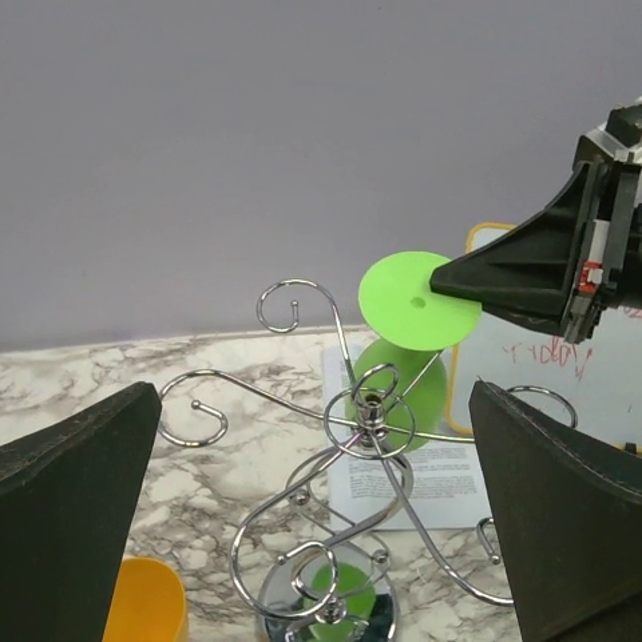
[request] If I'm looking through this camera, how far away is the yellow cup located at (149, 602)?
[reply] 42.2 cm
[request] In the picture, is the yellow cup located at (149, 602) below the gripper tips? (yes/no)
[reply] Yes
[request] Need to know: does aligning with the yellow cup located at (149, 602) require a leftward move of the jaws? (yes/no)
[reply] Yes
